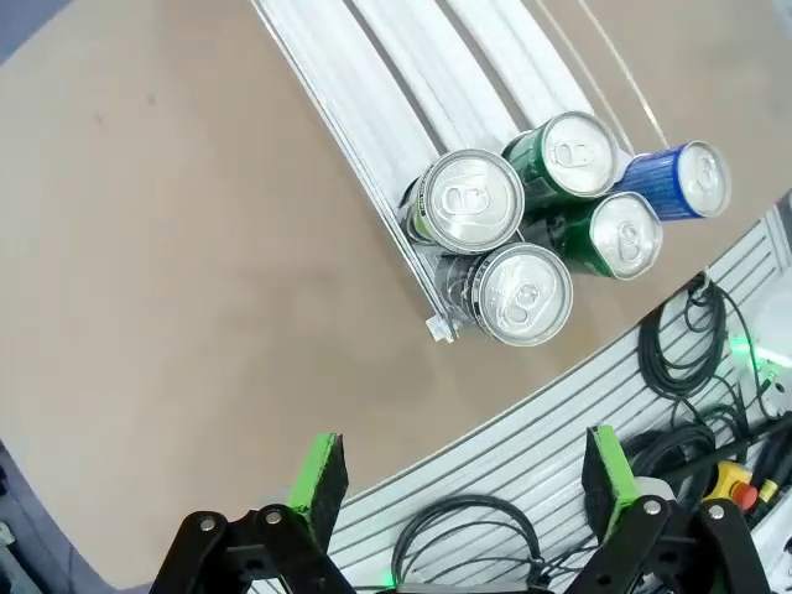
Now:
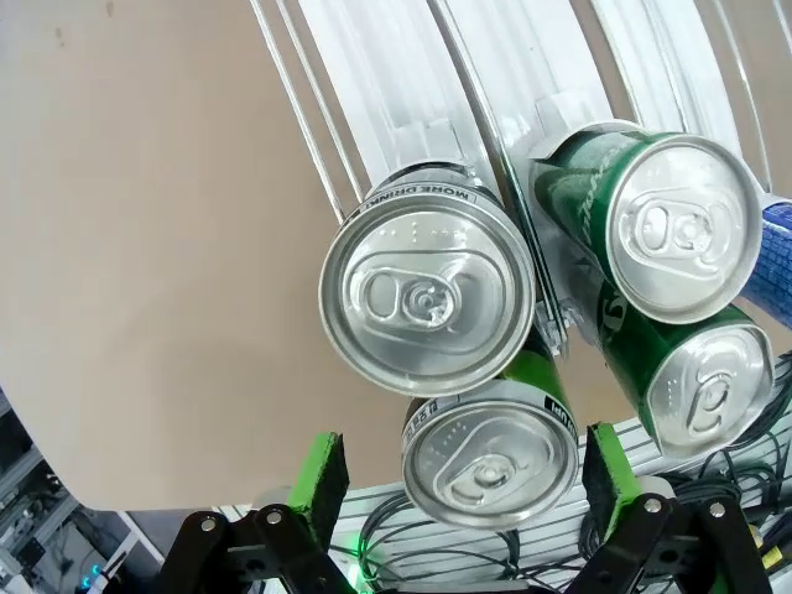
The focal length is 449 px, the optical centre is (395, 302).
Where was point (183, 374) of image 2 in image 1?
[236, 398]
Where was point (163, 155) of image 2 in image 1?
[214, 211]
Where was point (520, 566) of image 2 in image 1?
[545, 558]
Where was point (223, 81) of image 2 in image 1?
[261, 152]
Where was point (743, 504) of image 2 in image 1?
[719, 446]
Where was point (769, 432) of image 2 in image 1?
[716, 375]
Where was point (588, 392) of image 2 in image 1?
[558, 336]
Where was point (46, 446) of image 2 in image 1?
[75, 525]
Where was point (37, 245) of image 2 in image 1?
[79, 307]
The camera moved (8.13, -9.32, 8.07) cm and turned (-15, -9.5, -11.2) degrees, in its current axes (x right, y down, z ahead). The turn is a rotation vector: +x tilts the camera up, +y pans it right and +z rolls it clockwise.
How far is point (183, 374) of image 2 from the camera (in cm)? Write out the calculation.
Match in image 1: (236, 398)
Lens distortion: too large to triangulate
Depth by eye ≈ 31.1 cm
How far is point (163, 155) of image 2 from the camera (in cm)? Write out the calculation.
Match in image 1: (214, 211)
Lens distortion: too large to triangulate
Depth by eye ≈ 25.4 cm
